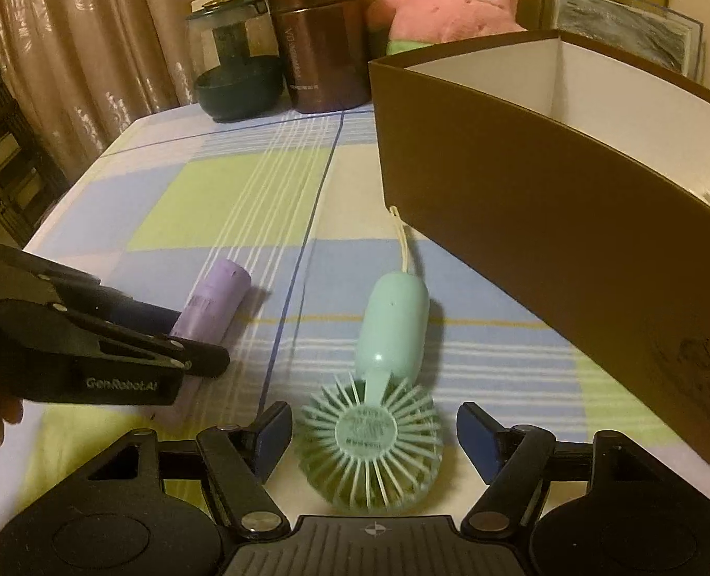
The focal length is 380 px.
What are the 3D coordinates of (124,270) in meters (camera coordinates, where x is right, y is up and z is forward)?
(-0.198, 0.018, 0.294)

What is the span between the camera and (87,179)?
443mm

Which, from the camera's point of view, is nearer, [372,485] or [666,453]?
[372,485]

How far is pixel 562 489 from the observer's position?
134 millimetres

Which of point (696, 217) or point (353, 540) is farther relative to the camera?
point (696, 217)

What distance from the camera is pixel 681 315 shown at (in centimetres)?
12.1

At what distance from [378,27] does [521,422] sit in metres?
0.449

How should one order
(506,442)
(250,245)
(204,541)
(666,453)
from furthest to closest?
(250,245), (666,453), (506,442), (204,541)

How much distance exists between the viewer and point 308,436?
13.2cm

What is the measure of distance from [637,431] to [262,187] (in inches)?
13.53

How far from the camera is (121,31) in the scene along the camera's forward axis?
3.462 ft

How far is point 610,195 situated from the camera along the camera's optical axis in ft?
0.421

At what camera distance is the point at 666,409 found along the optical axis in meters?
0.148

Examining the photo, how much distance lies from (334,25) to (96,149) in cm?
173.3

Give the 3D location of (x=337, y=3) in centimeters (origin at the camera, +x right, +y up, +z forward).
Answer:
(-2.4, 31.7, 34.9)

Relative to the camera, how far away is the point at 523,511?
0.057 metres

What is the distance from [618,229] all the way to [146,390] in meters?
0.201

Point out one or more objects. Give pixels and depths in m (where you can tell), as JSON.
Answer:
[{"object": "mint hand-held fan", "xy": [384, 393], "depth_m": 0.135}, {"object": "pink-and-green plush", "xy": [453, 3], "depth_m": 0.322}, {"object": "brown thermos", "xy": [322, 45], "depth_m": 0.381}, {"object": "brown box", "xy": [558, 227], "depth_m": 0.163}, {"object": "glass teapot", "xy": [237, 65]}]
